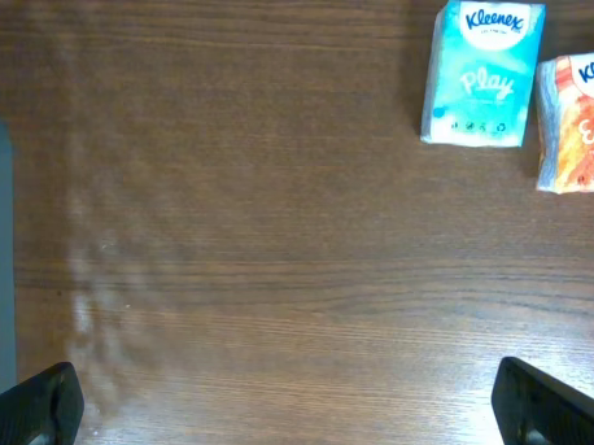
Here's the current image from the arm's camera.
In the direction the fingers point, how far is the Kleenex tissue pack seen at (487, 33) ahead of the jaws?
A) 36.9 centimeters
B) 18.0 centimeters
B)
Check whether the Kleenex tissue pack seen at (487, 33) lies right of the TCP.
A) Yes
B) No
A)
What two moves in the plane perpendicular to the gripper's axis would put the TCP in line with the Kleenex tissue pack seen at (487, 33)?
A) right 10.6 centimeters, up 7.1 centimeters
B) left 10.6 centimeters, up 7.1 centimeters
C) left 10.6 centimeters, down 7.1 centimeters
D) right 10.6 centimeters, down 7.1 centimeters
A)
